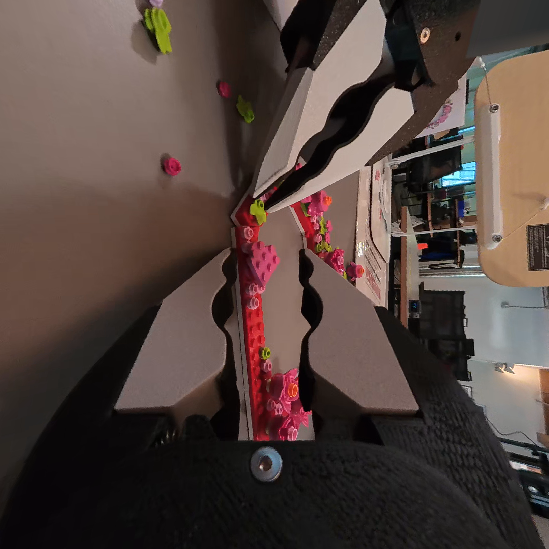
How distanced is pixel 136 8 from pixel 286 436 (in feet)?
0.700

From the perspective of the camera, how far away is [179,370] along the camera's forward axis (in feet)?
0.235

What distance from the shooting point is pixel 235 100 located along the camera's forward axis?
16.4 cm

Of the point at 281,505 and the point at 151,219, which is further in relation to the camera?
the point at 151,219

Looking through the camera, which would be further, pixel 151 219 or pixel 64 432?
pixel 151 219

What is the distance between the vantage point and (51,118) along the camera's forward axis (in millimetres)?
85

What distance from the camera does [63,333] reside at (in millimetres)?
86

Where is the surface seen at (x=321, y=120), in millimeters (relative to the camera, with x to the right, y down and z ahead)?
(23, -77, 138)

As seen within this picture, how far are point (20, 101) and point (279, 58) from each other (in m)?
0.192

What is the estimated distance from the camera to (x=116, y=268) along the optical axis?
10.1 cm

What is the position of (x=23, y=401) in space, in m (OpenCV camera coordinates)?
(-0.073, 0.037, 0.077)

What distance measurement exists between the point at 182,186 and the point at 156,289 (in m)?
0.050

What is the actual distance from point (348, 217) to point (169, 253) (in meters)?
0.275

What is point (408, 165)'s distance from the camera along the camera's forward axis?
4.074 meters

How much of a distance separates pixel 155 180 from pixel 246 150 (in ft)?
0.245

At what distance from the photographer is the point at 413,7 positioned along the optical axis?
0.411 ft

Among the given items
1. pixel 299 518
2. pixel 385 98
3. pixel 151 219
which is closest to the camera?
pixel 299 518

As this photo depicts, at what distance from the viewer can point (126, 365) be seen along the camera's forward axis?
0.239 ft

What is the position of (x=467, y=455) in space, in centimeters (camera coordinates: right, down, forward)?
(3.9, 3.6, 5.5)

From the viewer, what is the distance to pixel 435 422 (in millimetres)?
61

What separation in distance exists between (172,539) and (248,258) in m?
0.119

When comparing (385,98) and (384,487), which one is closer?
(384,487)

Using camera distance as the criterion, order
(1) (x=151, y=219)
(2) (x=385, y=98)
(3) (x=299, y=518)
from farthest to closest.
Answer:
(2) (x=385, y=98), (1) (x=151, y=219), (3) (x=299, y=518)
